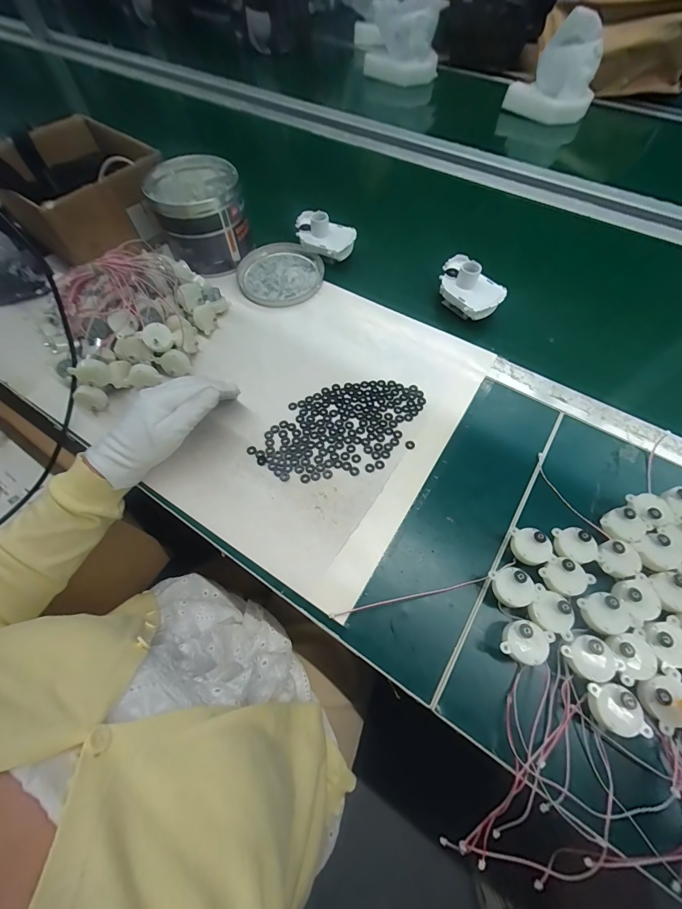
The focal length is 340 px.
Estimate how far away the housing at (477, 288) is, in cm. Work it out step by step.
Edges: (443, 264), (494, 312)
Physical size ≈ 9.8 cm
Size in pixels = sqrt((494 - 443)^2 + (312 - 264)^2) = 70 px
Depth = focal length * physical size / size in pixels = 340 * 9.8 / 70 = 47.6 cm
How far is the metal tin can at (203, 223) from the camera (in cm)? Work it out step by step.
Edges: (201, 154), (201, 275)
Physical size ≈ 18.7 cm
Size in pixels = 275 - 154 = 121 px
Depth = focal length * physical size / size in pixels = 340 * 18.7 / 121 = 52.5 cm
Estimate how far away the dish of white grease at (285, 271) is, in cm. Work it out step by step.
Edges: (236, 274), (324, 274)
Physical size ≈ 13.9 cm
Size in pixels = 324 - 236 = 88 px
Depth = focal length * physical size / size in pixels = 340 * 13.9 / 88 = 53.7 cm
